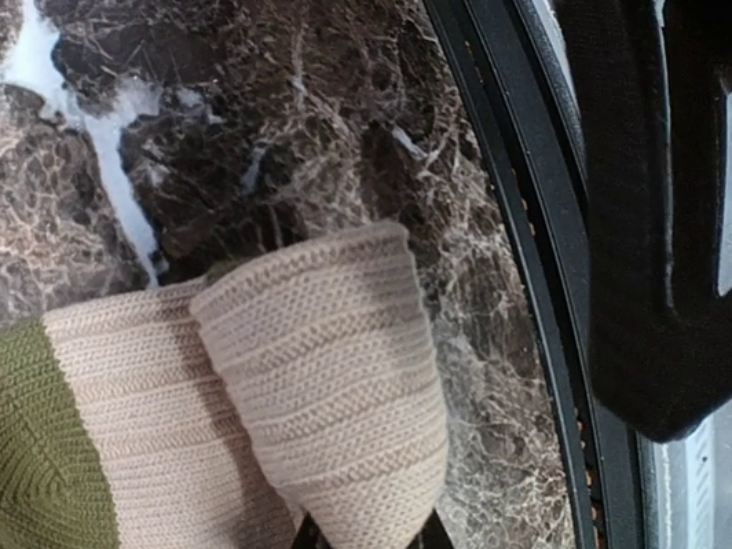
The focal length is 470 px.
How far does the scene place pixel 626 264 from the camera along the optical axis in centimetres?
5.3

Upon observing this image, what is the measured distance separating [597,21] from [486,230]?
90 millimetres

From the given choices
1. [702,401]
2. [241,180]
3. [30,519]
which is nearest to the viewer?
[702,401]

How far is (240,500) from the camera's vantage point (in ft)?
0.274

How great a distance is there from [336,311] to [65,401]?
0.172ft

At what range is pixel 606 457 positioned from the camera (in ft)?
0.508

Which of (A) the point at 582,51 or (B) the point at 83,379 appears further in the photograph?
(B) the point at 83,379

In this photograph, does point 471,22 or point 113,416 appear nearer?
point 113,416

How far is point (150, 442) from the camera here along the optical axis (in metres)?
0.077

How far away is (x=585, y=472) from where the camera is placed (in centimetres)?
14.9

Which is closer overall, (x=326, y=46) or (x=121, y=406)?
(x=121, y=406)

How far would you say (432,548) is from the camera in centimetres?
6.9

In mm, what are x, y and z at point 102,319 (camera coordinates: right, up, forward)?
(-47, -8, 76)

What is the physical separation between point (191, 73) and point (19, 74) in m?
0.039

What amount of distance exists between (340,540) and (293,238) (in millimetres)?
63

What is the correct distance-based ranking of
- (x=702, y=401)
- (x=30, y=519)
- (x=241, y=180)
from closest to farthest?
(x=702, y=401) < (x=30, y=519) < (x=241, y=180)

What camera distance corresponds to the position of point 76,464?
0.230 feet

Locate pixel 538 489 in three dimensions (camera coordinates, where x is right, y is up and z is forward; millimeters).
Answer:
(56, -69, 136)

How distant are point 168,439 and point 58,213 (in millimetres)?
49

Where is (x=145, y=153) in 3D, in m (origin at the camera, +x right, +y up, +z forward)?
(-0.046, 0.025, 0.088)

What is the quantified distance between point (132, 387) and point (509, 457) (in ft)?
0.347

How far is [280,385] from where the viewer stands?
0.236 feet

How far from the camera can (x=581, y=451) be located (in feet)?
0.483
